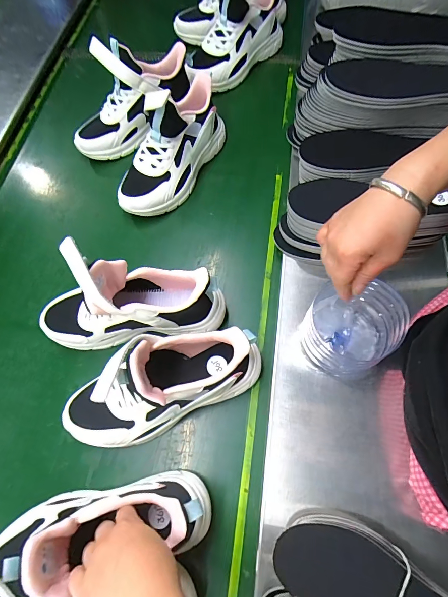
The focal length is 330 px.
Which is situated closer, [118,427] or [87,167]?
[118,427]

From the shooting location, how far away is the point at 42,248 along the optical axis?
0.542m

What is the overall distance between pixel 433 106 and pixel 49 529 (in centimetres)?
67.6

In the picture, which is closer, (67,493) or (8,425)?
(67,493)

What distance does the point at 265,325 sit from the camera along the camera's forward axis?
0.480m

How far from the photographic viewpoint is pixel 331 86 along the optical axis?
18.24 inches

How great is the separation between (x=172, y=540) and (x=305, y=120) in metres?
0.594

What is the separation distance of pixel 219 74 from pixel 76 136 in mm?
319

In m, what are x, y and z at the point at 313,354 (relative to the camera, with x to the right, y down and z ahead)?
(0.117, 0.073, 0.430)

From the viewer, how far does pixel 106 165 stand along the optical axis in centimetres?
63.2

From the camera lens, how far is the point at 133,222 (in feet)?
1.864

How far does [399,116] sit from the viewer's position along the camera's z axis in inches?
18.56

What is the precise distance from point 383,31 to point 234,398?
79.5 cm

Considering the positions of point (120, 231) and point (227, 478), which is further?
point (120, 231)

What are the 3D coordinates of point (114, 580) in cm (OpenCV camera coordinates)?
(-8.4, 21.6, 25.0)

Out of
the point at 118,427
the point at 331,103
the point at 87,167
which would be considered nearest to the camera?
the point at 118,427

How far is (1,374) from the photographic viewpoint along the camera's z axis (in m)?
0.477

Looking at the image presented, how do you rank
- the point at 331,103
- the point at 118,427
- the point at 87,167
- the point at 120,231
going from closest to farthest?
the point at 118,427 → the point at 331,103 → the point at 120,231 → the point at 87,167

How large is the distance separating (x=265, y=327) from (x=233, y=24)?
2.002 ft

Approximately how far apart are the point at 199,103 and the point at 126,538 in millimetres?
618

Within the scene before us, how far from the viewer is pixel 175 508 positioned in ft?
1.027

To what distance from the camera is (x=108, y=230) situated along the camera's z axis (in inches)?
21.92

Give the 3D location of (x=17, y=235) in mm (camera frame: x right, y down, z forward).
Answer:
(-353, -108, 560)
